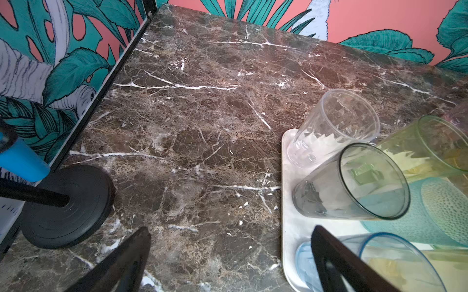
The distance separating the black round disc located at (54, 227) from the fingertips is 28.7 cm.
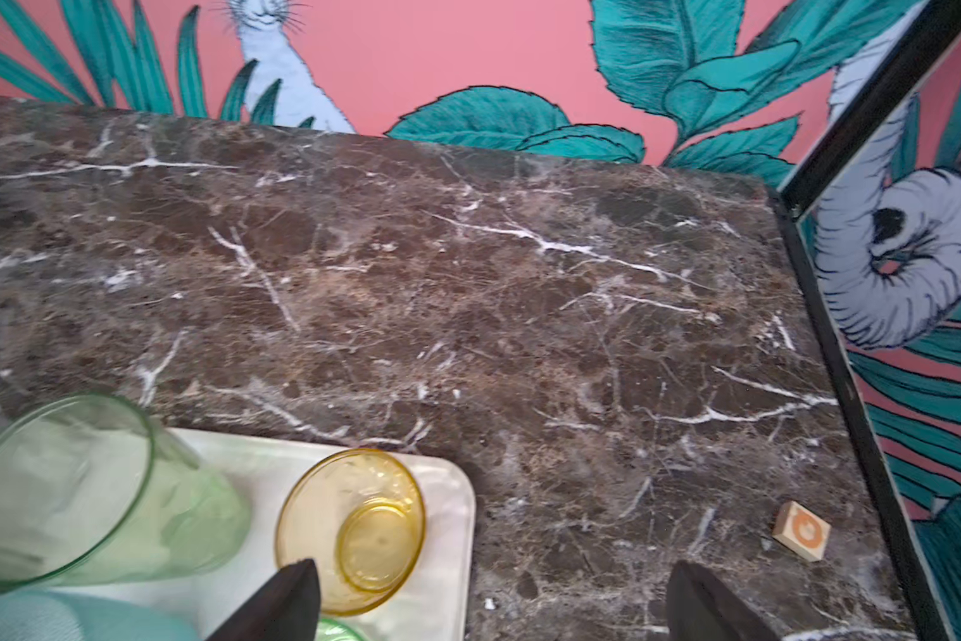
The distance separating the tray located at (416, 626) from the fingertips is 24.7 cm.
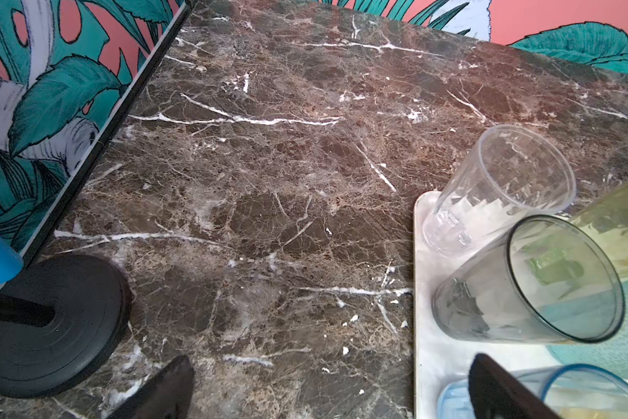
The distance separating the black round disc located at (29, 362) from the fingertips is 29.1 cm.
